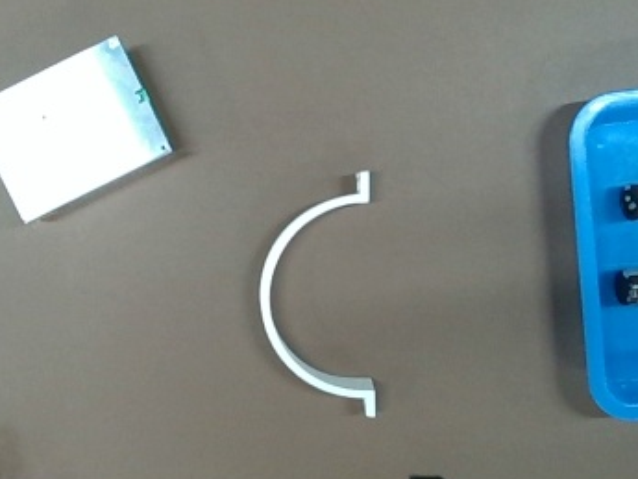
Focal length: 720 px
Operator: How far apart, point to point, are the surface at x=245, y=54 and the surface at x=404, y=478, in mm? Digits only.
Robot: 380
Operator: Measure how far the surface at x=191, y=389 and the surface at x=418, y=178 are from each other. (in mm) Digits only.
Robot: 259
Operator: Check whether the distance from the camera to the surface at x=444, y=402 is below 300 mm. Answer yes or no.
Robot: no
